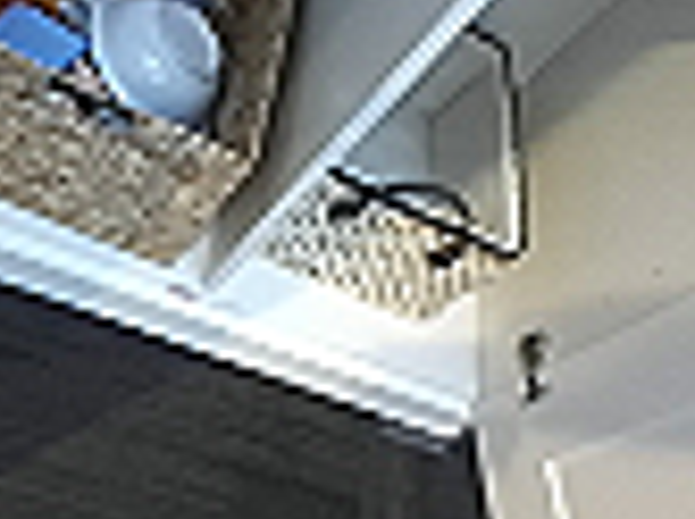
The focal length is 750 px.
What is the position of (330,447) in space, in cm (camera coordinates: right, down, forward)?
(-2.2, 23.4, 93.8)

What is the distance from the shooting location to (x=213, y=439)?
0.852 m

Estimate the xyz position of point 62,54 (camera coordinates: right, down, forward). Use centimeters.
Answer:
(-30.2, -21.8, 76.8)

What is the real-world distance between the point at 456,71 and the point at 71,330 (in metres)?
0.683

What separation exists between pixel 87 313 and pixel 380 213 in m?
0.350

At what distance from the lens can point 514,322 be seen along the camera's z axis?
996mm

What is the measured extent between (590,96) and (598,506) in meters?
0.525

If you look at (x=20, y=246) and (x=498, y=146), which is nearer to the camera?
(x=20, y=246)

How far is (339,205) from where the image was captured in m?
0.816

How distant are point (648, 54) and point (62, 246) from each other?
0.731m

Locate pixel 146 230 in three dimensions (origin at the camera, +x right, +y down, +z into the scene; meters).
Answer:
(-0.209, -0.030, 0.763)

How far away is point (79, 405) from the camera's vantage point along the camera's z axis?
780 mm

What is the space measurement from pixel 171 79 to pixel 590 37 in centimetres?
58.8

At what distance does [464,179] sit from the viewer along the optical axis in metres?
1.060

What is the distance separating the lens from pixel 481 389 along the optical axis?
3.299ft

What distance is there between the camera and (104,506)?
0.747 m

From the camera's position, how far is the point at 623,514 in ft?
2.476

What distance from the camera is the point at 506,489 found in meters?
0.903

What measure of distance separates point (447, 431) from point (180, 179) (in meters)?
0.536
